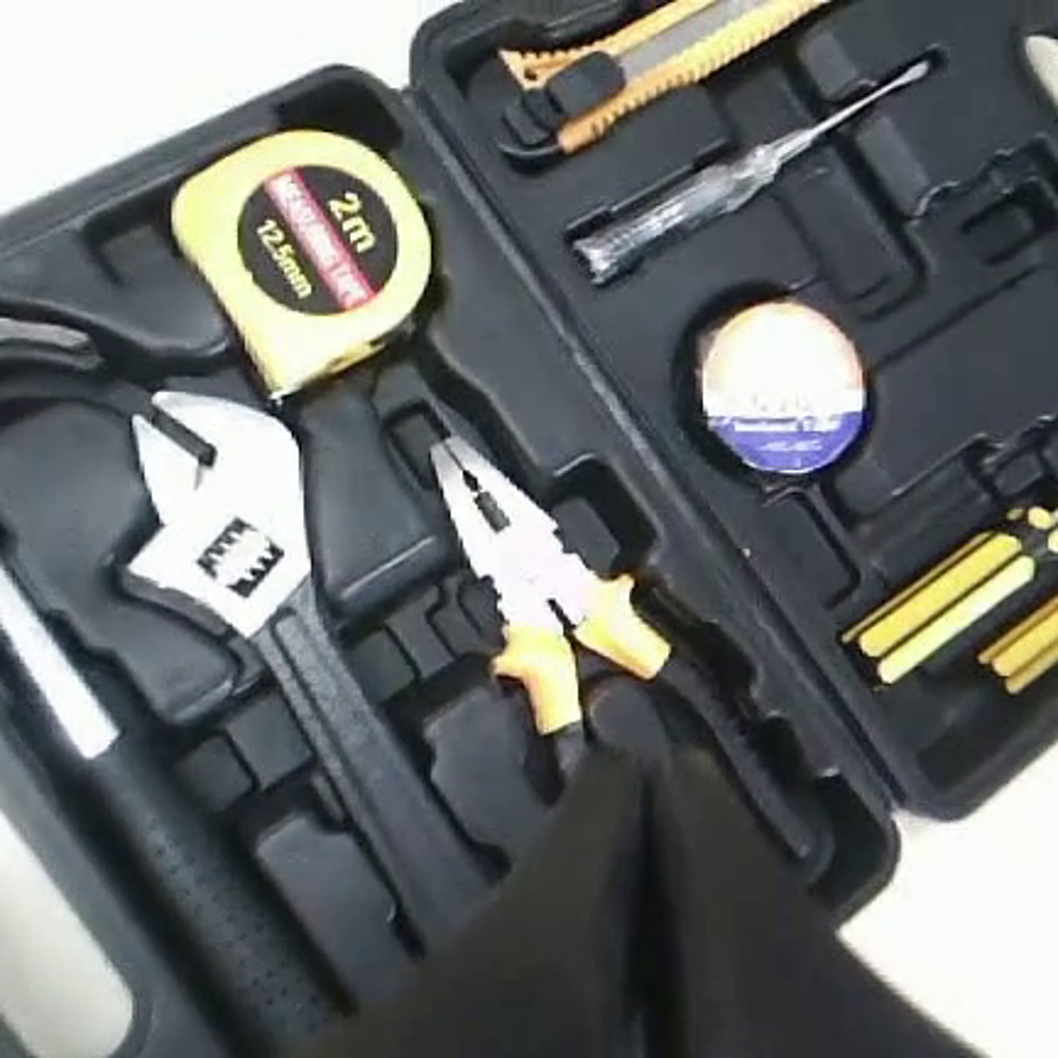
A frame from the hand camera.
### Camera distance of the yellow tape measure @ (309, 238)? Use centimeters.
31.8 centimeters

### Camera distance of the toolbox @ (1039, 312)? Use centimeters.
38.1 centimeters

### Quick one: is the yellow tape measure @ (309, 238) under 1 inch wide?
no

